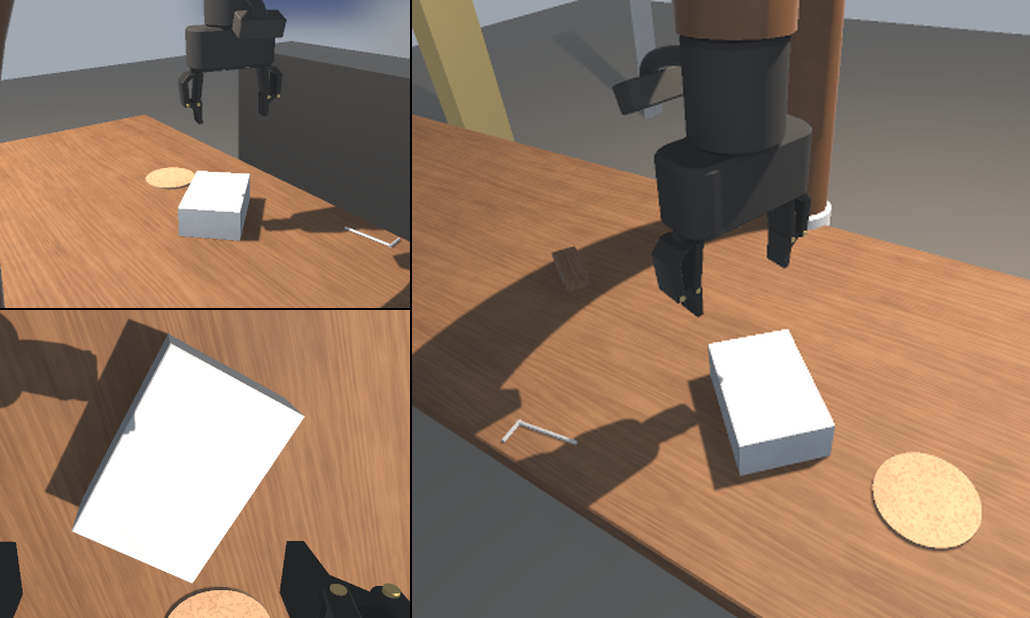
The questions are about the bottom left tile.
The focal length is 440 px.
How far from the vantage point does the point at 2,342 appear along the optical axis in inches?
10.76

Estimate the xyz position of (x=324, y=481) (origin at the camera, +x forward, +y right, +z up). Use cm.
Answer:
(33.8, 8.9, -1.3)

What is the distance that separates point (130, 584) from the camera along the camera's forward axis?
0.36m

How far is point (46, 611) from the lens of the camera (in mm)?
360

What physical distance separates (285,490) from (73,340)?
18.7 cm

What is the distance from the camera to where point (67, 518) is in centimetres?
32.8

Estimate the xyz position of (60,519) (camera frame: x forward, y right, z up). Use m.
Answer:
(0.328, -0.111, -0.043)

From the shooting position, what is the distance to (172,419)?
10.10 inches

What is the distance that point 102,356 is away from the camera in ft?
0.93

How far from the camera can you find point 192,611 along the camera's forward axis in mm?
369

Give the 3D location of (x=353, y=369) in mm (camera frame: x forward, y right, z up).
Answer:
(306, 100, 64)

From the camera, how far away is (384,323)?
0.30 metres

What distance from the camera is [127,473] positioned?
0.27 m
